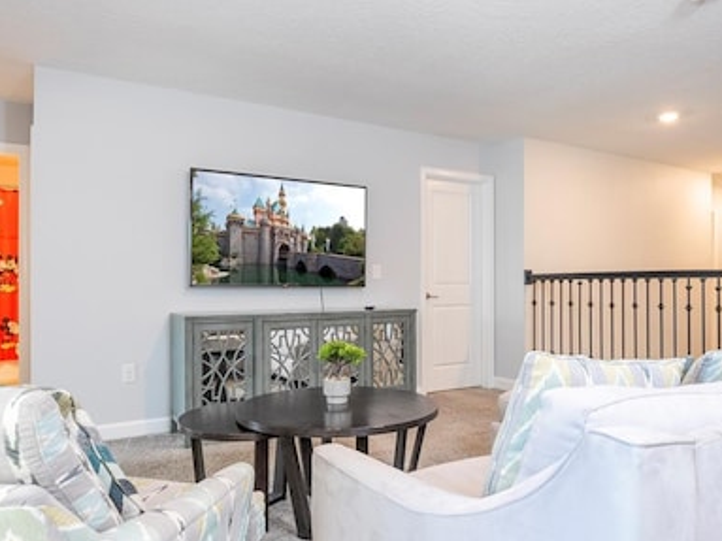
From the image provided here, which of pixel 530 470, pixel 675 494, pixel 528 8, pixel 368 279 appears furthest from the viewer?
pixel 368 279

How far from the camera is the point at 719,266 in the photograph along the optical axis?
23.1 ft

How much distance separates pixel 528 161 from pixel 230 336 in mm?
3082

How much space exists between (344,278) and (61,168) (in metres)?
2.09

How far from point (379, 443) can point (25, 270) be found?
288 cm

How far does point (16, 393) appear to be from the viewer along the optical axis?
2.97ft

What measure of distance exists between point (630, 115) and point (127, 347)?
12.9 ft

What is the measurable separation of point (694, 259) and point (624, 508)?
6716 millimetres

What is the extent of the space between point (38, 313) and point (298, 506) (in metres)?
2.20

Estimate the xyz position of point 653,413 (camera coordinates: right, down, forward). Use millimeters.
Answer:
(490, 241, 1039)

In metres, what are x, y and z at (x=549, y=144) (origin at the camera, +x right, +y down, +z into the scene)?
(1.68, -1.13, 5.54)

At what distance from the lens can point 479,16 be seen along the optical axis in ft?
9.55

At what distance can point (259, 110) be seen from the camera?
4375 mm

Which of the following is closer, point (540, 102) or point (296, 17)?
point (296, 17)

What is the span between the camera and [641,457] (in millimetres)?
863

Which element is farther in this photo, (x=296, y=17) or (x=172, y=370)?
(x=172, y=370)

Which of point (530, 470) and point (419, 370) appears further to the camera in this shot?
point (419, 370)

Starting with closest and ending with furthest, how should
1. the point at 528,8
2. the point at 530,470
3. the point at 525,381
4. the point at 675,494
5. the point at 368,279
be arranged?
1. the point at 675,494
2. the point at 530,470
3. the point at 525,381
4. the point at 528,8
5. the point at 368,279

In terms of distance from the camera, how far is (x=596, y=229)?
585cm

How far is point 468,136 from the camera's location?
212 inches

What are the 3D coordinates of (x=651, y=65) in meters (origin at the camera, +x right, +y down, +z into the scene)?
(1.65, -1.17, 3.56)

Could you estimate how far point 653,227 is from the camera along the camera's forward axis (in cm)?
632

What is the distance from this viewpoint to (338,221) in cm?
465
